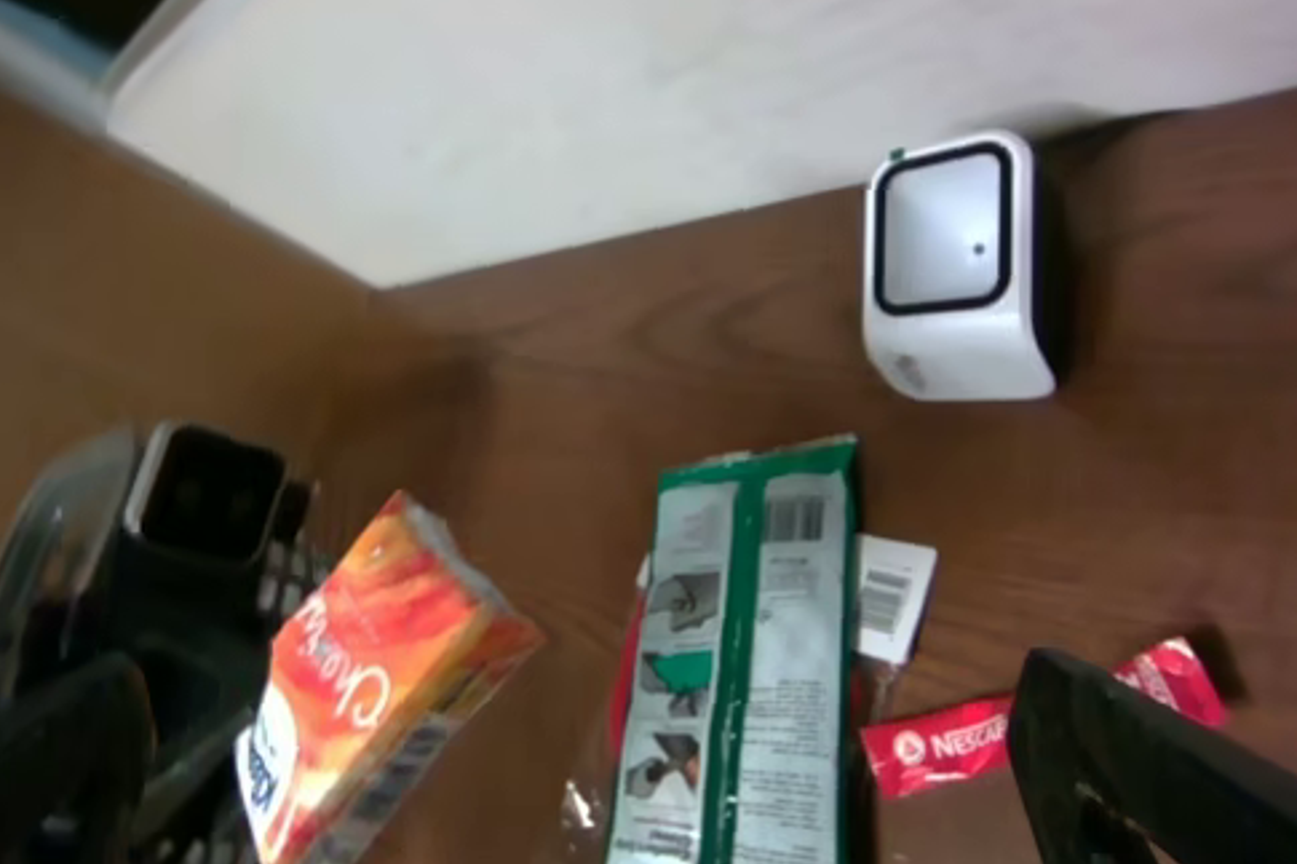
Q1. Getting the red foil packet @ (931, 750) to the orange packet @ (402, 643) means moving it which way on screen, right or left?
[1] left
[2] right
A1. [1]

Q2. With respect to the orange packet @ (402, 643), where is the red foil packet @ (931, 750) in depth from the camera: farther or closer?
[1] farther
[2] closer
A2. [1]

Q3. Is the orange packet @ (402, 643) narrower than 2.7 cm or not?
[1] Yes
[2] No
A3. [2]

